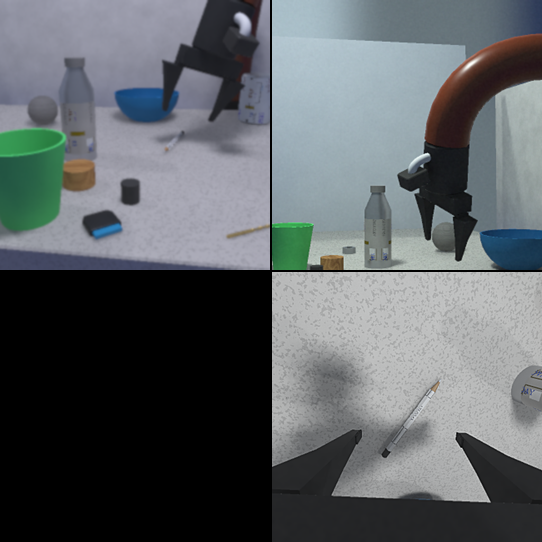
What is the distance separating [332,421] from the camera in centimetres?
17.2

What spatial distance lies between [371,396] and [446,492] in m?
0.22

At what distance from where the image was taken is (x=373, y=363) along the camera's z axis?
0.16 m

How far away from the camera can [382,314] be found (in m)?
0.14

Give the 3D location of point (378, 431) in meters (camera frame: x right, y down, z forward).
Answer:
(-0.035, 0.030, 0.193)

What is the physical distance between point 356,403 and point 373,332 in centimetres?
7.4

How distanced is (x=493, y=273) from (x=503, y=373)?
10.9 centimetres

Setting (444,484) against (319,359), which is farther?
(444,484)

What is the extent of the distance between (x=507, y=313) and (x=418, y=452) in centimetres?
19.7

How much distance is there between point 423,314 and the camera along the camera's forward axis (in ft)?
0.51

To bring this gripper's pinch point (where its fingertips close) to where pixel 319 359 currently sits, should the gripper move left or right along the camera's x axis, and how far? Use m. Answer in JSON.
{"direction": "left", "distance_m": 0.084}

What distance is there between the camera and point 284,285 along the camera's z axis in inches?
4.64

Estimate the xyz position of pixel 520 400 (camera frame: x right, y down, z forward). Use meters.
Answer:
(0.152, -0.009, 0.219)

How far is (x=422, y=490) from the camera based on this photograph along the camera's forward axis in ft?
0.85

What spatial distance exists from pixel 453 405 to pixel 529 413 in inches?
5.50

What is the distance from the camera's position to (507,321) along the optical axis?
18.3 centimetres

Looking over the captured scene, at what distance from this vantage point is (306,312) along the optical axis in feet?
0.42

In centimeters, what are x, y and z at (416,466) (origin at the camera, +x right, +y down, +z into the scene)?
(1.4, 8.9, 23.5)

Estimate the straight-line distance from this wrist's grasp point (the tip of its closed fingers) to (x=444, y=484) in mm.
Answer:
179

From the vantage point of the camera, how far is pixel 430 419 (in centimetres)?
20.7
